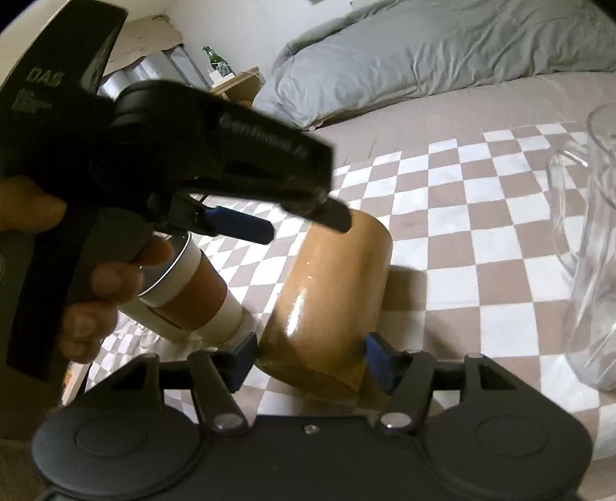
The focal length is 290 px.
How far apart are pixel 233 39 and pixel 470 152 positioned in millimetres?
1374

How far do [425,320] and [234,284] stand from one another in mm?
233

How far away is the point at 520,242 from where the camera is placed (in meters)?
0.180

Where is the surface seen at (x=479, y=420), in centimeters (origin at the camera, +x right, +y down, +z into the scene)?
(3.7, 3.5, 5.0)

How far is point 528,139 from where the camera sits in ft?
0.800

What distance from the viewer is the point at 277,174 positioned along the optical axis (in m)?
0.095

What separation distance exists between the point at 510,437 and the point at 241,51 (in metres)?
1.575

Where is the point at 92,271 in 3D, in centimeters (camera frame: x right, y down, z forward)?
(-8.2, 0.1, 8.2)

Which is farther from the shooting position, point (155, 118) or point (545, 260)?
point (545, 260)

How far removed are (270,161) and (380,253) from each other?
0.367 feet

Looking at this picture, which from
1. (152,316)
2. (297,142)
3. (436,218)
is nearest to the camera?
(297,142)

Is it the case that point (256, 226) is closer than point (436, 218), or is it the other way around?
point (256, 226)

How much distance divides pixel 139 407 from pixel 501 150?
0.368m

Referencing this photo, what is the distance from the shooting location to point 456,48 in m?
0.586

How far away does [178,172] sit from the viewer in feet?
0.255

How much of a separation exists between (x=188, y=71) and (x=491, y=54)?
1.409m

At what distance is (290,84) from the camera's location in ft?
2.832

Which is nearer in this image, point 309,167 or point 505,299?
point 309,167

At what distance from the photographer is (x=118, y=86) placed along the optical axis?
838 millimetres

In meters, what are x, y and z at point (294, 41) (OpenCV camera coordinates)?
(-0.083, -0.944, 0.926)

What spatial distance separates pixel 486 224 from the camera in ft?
0.689

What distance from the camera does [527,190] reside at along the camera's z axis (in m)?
0.205

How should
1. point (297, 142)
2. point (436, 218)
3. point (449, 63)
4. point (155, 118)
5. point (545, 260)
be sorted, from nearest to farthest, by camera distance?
point (155, 118), point (297, 142), point (545, 260), point (436, 218), point (449, 63)
